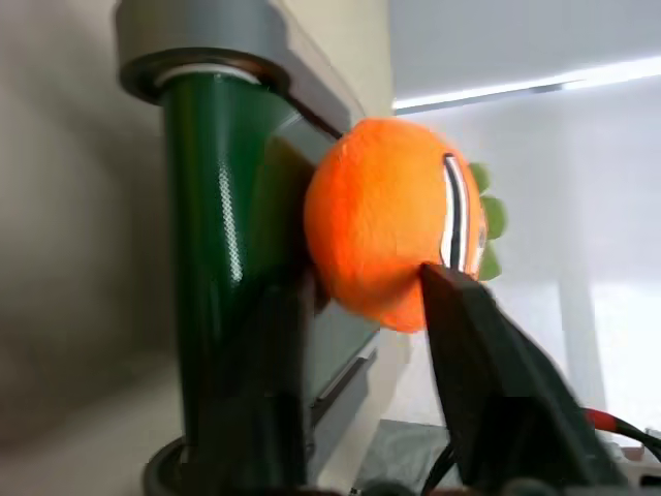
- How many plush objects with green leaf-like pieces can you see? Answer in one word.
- One
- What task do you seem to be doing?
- I seem to be using my gripper to pick up or move a soft orange toy.
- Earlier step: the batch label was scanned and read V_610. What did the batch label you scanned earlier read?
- The batch label read V_610.
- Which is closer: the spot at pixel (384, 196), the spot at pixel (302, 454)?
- The spot at pixel (302, 454) is nearer.
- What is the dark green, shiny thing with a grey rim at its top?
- It is a smooth green cylinder with a grey cap-like rim.
